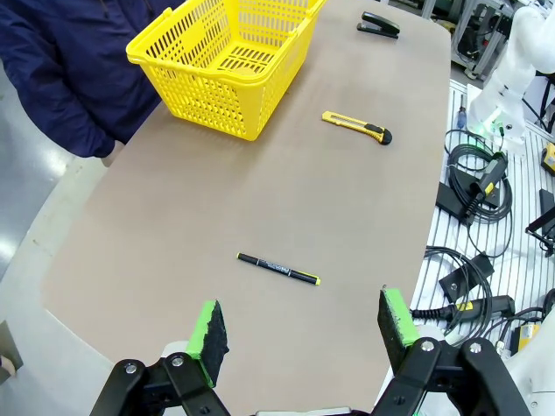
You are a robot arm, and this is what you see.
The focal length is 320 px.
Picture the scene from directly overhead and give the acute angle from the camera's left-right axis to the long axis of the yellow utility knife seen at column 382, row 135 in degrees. 26
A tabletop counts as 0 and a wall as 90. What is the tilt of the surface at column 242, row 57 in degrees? 0
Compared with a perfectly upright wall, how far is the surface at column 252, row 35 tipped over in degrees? 6
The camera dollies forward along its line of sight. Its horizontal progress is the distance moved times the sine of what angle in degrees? 26
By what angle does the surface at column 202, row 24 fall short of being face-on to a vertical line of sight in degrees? 83
